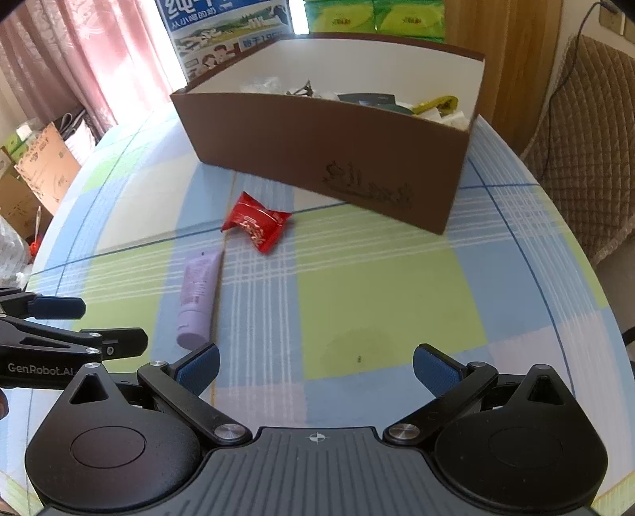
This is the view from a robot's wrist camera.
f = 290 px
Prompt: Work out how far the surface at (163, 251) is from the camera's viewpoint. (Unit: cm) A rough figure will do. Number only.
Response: 31

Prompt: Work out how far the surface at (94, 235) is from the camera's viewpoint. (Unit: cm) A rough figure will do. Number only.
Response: 35

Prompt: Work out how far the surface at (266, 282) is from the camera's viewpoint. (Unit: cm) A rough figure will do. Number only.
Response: 27

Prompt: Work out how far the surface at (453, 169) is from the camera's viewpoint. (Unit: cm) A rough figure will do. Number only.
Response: 20

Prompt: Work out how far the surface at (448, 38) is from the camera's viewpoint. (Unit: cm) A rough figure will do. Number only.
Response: 48

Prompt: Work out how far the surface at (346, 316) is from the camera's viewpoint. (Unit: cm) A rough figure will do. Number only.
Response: 24

